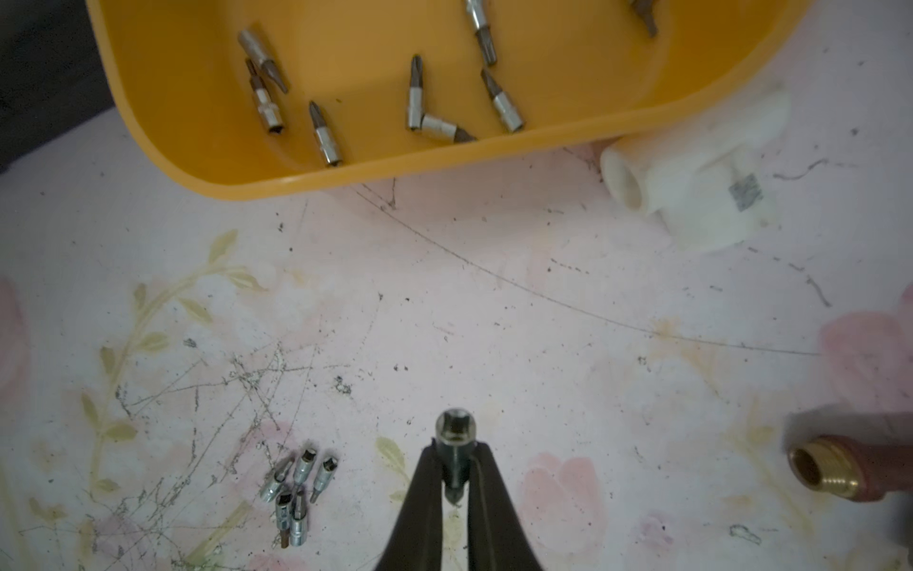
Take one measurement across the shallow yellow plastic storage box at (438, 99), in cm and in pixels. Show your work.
Real span ~ 21.3 cm
Edges: (114, 99), (717, 99)
Span in pixels = 717 - 114 = 603 px
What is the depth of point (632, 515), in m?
0.191
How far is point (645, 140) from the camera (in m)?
0.130
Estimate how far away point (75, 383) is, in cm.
23.6
